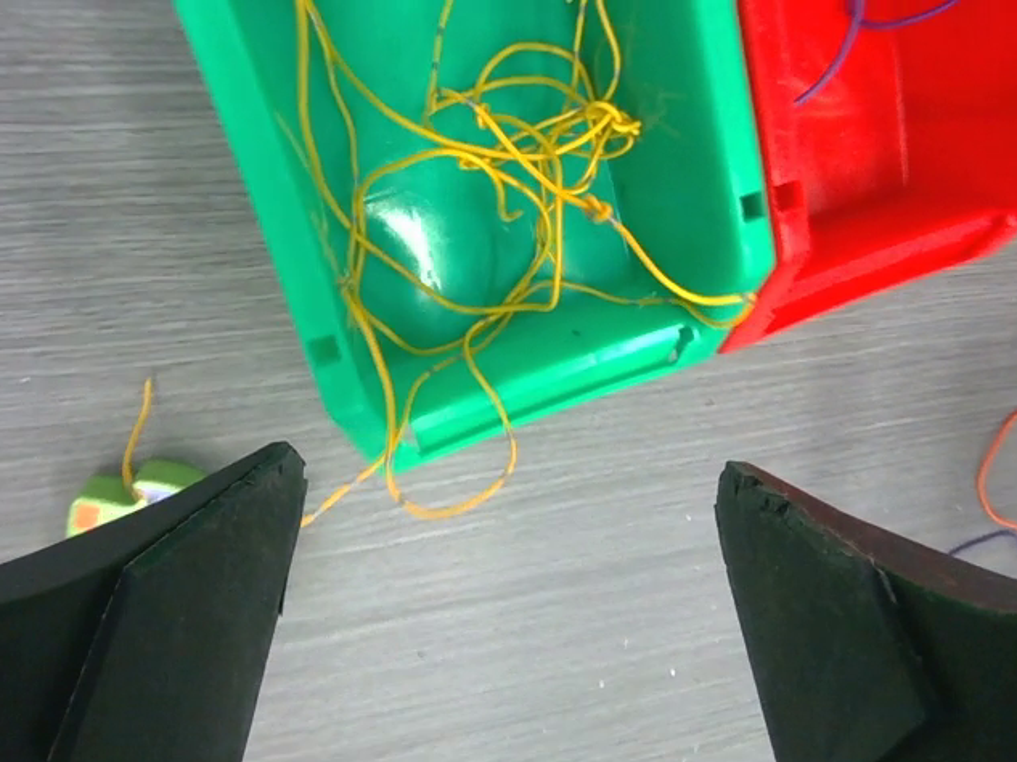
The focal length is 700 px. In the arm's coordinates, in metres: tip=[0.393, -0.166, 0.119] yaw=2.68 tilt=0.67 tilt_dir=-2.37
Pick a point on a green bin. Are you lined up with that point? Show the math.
Green bin: at (275, 177)
Spot straight below the gripper: (460, 399)
Error right in the image ≈ -0.045 m
Error up in the image ≈ 0.061 m
Image right, in the arm's axes = (cos(yaw), sin(yaw)) = (cos(2.68), sin(2.68)) = (-0.895, 0.445)
Image up, in the arm's axes = (-sin(yaw), cos(yaw)) = (-0.445, -0.895)
Move = error right * image right + error up * image up = -0.045 * (-0.895, 0.445) + 0.061 * (-0.445, -0.895) = (0.013, -0.075) m
Goal = tip + move = (0.393, -0.166) + (0.013, -0.075) = (0.406, -0.241) m
Distance to move = sqrt(0.013^2 + (-0.075)^2) = 0.076 m
Lined up (within 0.02 m)? 0.076 >= 0.02, so no
